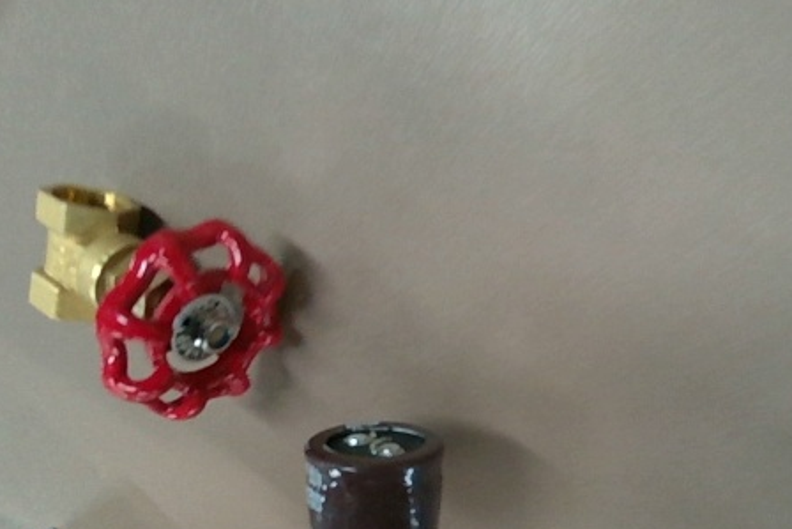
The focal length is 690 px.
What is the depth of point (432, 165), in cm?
16.7
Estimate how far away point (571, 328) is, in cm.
16.7
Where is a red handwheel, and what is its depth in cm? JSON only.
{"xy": [204, 322], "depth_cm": 16.5}
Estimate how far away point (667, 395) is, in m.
0.163
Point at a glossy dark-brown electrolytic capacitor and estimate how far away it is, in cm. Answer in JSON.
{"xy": [372, 473], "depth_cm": 13.7}
